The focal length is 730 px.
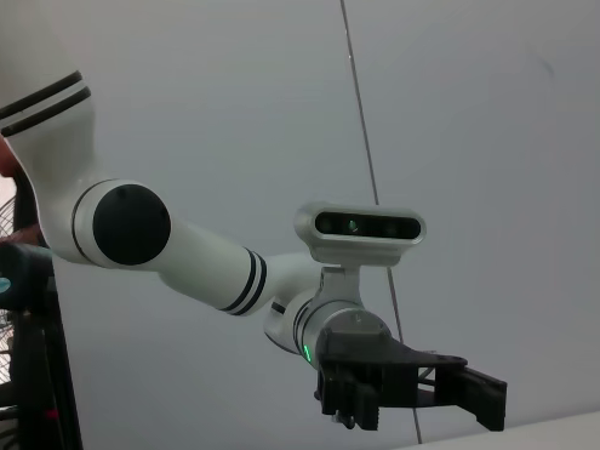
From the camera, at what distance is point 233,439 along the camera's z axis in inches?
35.50

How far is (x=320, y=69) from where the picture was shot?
0.892 metres

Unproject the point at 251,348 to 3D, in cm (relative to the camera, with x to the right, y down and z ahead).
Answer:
(-5.9, 15.1, 89.9)

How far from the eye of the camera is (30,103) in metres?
0.495

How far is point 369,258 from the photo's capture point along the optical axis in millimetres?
566

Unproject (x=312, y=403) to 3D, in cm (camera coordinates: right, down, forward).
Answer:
(1.5, 21.8, 90.3)

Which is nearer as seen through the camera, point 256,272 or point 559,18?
point 256,272

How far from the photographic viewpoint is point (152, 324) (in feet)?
2.940

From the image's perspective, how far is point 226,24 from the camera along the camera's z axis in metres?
0.888

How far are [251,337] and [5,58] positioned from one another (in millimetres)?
504

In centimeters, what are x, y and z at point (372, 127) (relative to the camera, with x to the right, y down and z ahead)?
(8.9, -11.9, 89.6)

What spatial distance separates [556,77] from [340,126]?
0.887 ft

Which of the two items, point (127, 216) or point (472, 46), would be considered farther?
point (472, 46)

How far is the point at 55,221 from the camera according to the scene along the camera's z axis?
1.756ft

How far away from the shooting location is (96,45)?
883 millimetres

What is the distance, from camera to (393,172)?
89.8 cm

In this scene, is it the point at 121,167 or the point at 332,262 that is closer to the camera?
the point at 332,262

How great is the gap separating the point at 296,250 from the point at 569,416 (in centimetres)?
39.1

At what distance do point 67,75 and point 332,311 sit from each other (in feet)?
0.836

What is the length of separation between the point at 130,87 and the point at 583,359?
2.110 ft

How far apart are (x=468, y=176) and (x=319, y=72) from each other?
8.76 inches
